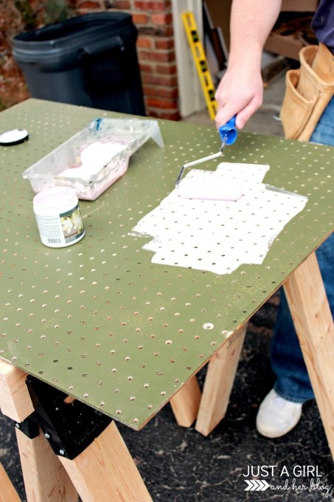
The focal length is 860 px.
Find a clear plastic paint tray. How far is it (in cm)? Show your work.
Position in the image: (93, 156)
Opposite edges: (32, 186), (158, 124)
Span in the image = sqrt((158 - 32)^2 + (186 - 124)^2) = 140 px
Actual span ≈ 27.6 cm
Distance from the camera = focal length * actual span / span in the image = 860 * 27.6 / 140 = 169.5 cm
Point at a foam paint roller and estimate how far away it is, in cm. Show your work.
Position in the image: (211, 181)
Opposite edges: (199, 198), (234, 117)
Span in the image = sqrt((234 - 199)^2 + (198 - 117)^2) = 88 px
Actual span ≈ 16.4 cm
Distance from the camera = focal length * actual span / span in the image = 860 * 16.4 / 88 = 160.3 cm
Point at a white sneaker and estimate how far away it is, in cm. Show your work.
Position in the image: (277, 415)
Opposite edges: (258, 431), (295, 402)
Span in the image = sqrt((295 - 258)^2 + (431 - 402)^2) = 47 px
Actual span ≈ 10.4 cm
Distance from the camera = focal length * actual span / span in the image = 860 * 10.4 / 47 = 190.3 cm
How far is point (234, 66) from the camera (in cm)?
168.5
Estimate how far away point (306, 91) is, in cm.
174.7
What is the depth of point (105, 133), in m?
1.803
